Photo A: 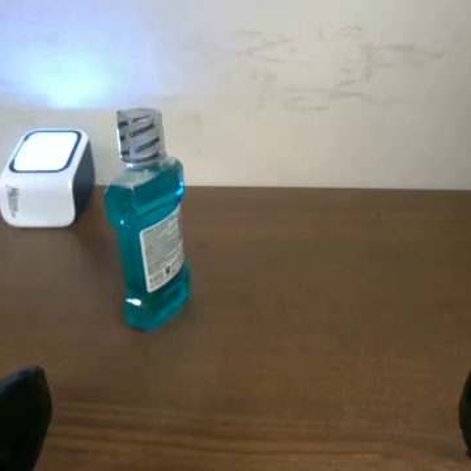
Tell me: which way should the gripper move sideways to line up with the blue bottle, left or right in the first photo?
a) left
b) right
a) left
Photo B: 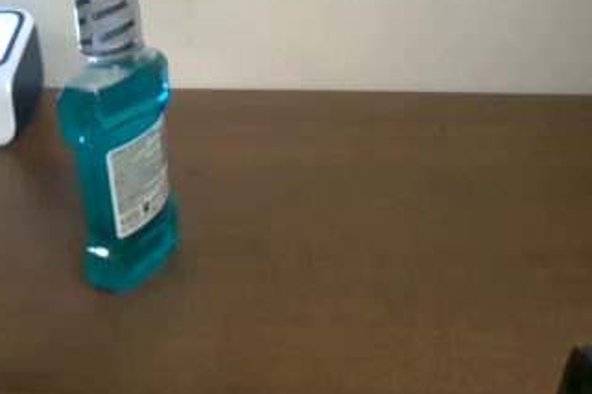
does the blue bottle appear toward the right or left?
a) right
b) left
b) left
